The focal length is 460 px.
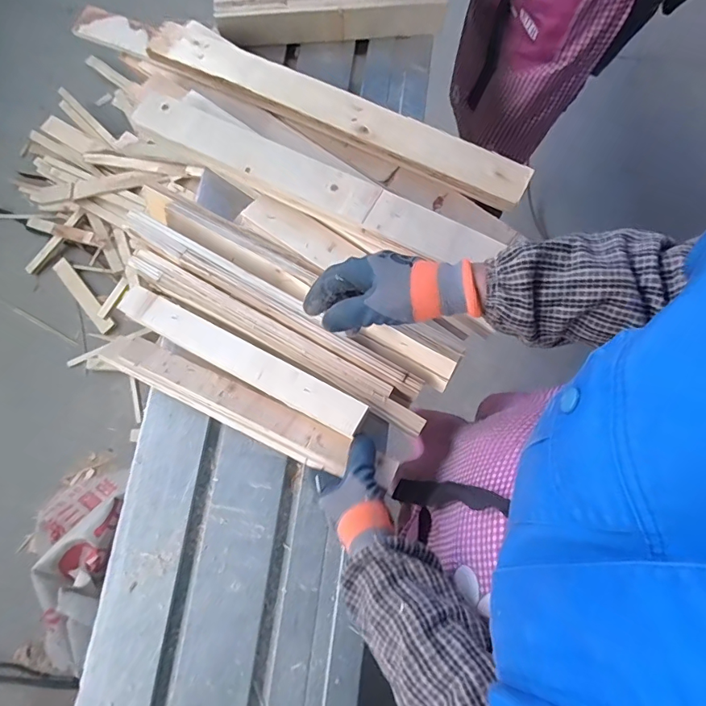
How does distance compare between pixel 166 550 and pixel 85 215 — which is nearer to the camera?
pixel 166 550

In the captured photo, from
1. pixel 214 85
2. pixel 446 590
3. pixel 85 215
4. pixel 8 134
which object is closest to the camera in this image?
pixel 446 590

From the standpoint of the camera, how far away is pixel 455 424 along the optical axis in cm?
63.7

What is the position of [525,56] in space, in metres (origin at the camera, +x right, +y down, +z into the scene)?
(0.293, -0.503, 0.781)

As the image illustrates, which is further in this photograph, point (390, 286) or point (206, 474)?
point (206, 474)

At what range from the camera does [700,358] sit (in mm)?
190

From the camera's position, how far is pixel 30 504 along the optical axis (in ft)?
4.393

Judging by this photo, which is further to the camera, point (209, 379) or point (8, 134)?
point (8, 134)

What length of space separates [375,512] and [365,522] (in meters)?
0.013

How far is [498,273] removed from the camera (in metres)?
0.385

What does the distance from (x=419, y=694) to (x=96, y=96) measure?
1.937m

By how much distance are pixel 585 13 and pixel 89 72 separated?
166.6 cm

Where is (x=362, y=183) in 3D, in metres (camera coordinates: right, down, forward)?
(0.011, -0.204, 0.553)

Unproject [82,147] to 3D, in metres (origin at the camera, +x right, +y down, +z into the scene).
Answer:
(-0.845, -0.641, 1.438)

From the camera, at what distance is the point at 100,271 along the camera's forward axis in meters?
1.458

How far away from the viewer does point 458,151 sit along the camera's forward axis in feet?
1.972

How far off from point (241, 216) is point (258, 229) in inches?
1.11

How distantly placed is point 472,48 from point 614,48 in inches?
10.04

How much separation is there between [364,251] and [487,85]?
0.545 m

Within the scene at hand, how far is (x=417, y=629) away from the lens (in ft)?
1.173

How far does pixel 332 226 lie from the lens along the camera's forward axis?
58.2 centimetres

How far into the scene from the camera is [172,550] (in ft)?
1.815

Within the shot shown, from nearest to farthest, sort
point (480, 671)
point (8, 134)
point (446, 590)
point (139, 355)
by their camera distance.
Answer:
point (480, 671) → point (446, 590) → point (139, 355) → point (8, 134)
